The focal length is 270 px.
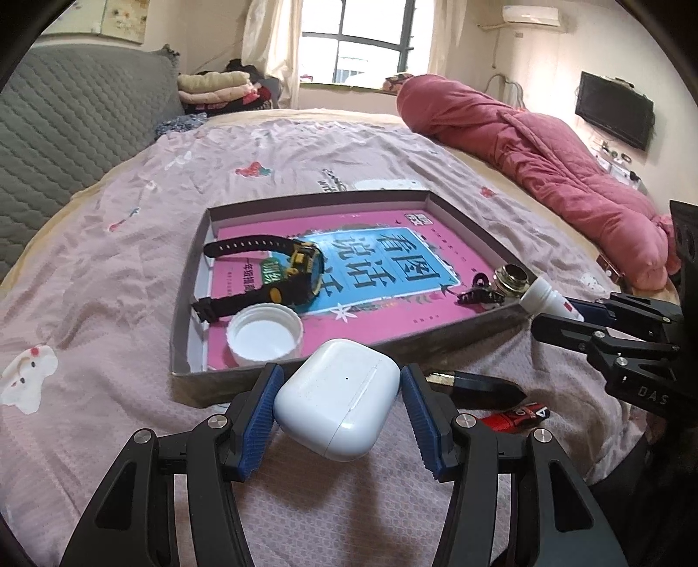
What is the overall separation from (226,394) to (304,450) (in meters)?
0.06

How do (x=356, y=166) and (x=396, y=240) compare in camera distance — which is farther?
(x=356, y=166)

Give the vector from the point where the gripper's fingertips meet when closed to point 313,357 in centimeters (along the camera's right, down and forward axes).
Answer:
(-1.3, -0.9, -1.4)

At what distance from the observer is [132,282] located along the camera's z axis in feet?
0.68

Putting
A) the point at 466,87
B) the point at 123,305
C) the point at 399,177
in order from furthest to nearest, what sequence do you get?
the point at 466,87
the point at 399,177
the point at 123,305

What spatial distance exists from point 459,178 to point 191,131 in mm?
898

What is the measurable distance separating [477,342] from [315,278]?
142mm

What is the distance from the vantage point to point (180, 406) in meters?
0.13

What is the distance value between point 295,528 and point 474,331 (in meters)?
0.17

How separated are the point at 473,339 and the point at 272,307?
0.508 feet

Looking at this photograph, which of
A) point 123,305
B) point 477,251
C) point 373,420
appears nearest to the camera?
point 373,420

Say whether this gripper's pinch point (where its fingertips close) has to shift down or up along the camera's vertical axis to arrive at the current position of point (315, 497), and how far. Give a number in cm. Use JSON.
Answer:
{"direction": "down", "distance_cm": 7.1}

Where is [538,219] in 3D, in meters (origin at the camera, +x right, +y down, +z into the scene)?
(0.403, -0.165, 0.435)

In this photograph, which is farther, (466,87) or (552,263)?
(466,87)

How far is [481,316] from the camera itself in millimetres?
171

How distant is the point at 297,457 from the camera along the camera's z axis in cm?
13.1

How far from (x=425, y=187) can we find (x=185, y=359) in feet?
1.58

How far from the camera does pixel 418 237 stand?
30.5 cm

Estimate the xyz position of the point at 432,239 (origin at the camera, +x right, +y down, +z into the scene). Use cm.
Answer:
(10.4, -7.0, 30.2)

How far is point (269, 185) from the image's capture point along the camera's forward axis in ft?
1.35

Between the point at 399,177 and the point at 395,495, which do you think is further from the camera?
the point at 399,177

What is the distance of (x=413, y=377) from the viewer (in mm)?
106

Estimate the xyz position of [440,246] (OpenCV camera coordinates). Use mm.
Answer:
(110, -61, 292)

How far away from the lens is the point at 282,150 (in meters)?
0.54

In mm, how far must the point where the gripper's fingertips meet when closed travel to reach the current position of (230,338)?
77

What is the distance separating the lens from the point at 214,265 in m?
0.24

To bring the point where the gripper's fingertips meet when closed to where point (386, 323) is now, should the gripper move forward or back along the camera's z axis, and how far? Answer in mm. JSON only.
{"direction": "forward", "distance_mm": 70}
